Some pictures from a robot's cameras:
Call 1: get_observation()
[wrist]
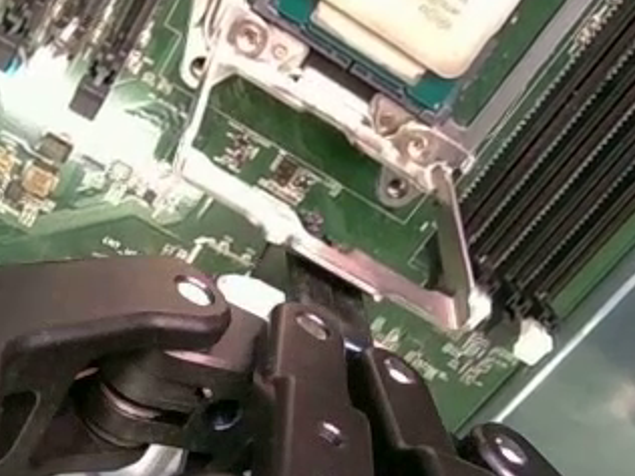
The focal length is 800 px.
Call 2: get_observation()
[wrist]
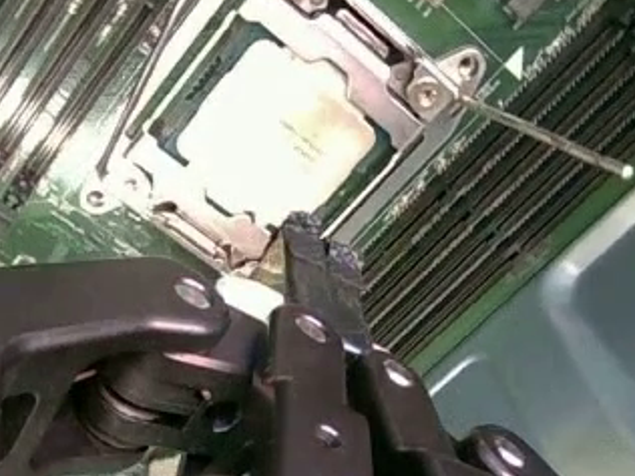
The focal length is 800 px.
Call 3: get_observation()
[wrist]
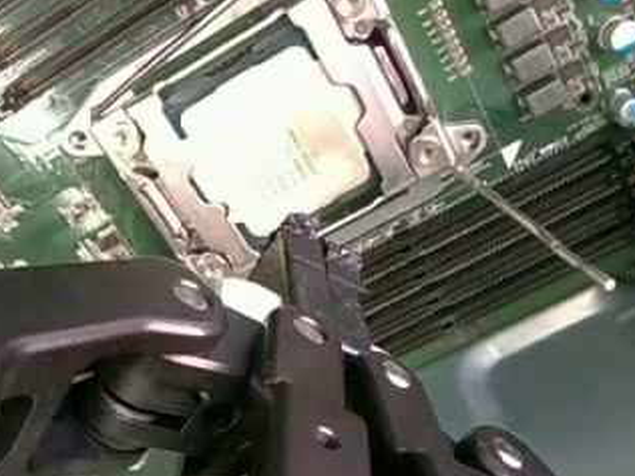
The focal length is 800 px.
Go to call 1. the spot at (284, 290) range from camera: 0.145 meters
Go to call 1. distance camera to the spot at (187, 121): 0.192 meters
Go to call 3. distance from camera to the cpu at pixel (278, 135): 0.218 meters
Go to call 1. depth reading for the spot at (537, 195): 0.205 meters
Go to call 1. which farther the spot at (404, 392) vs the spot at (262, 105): The spot at (262, 105)
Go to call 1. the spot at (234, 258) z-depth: 0.209 meters
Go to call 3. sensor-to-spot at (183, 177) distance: 0.222 meters
